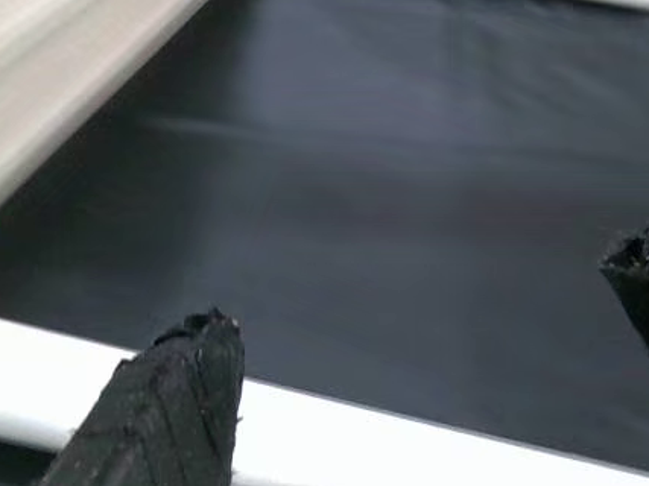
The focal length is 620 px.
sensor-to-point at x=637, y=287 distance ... 87mm
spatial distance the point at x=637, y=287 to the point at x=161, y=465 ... 69mm
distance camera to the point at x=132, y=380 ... 80mm
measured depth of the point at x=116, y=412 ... 75mm
